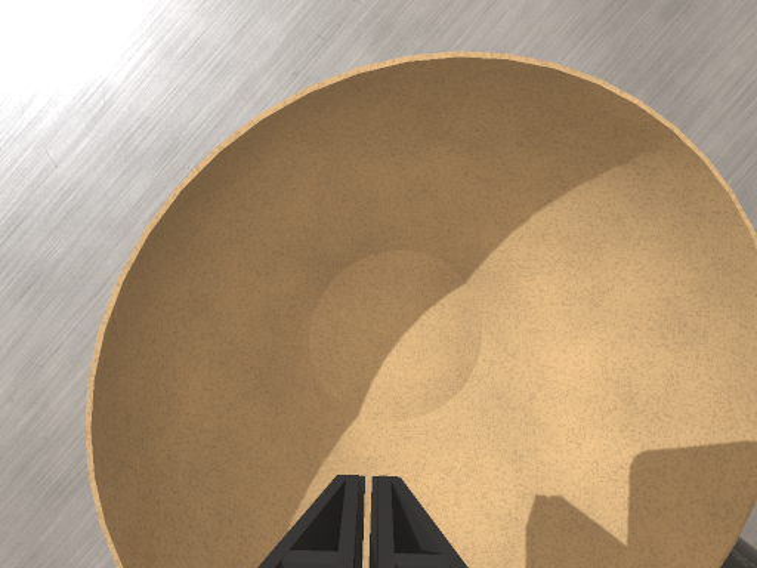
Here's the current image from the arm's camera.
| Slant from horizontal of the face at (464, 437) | 39° |
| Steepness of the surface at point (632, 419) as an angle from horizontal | 61° |
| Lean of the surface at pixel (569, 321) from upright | 44° |
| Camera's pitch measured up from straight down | 13° |
